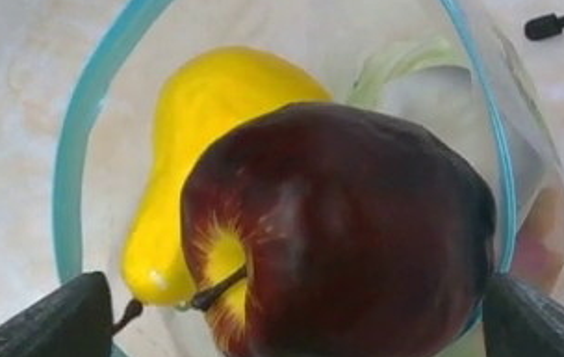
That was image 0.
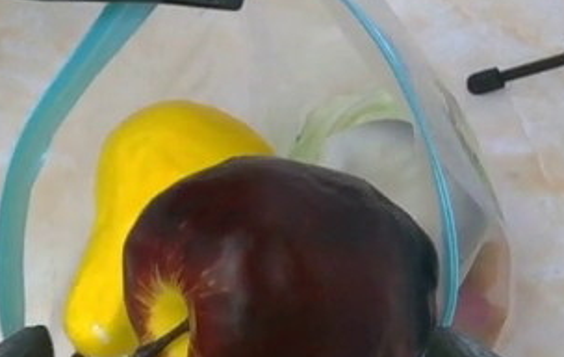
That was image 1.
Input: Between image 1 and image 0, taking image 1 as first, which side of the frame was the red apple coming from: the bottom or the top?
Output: The bottom
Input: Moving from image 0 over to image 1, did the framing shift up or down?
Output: Up
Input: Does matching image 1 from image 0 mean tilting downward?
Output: No
